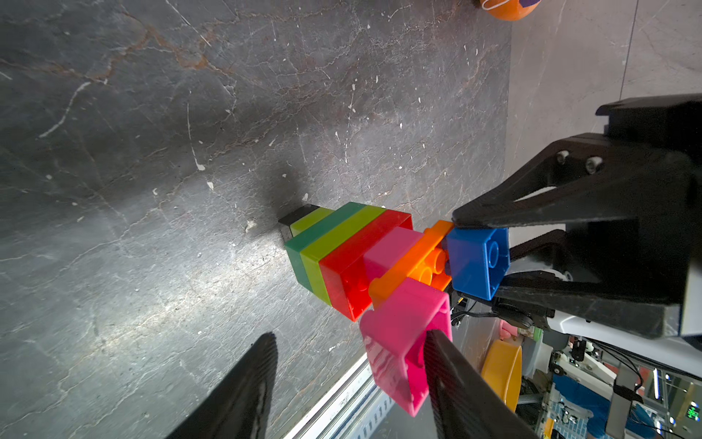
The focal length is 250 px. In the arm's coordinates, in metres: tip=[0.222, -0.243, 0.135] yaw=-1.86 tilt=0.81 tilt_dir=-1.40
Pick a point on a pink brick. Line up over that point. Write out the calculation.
Pink brick: at (399, 326)
Going straight down, the gripper lands at: (350, 349)
Offset right in the picture: about 0.006 m
Offset up in the picture: about 0.014 m
Picture right, in the arm's axes = (cos(yaw), sin(yaw)) = (cos(-1.86), sin(-1.86)) = (-0.285, -0.958)
Picture up, in the arm's axes = (-sin(yaw), cos(yaw)) = (0.958, -0.285)
Move = offset right * picture right + offset up * picture up = 0.006 * (-0.285, -0.958) + 0.014 * (0.958, -0.285) = (0.012, -0.010) m
Goal = tip + move = (0.222, -0.243) + (0.012, -0.010) = (0.234, -0.253) m
Length of the move = sqrt(0.012^2 + (-0.010)^2) = 0.016 m
Already lined up (within 0.02 m)? 0.016 < 0.02, so yes
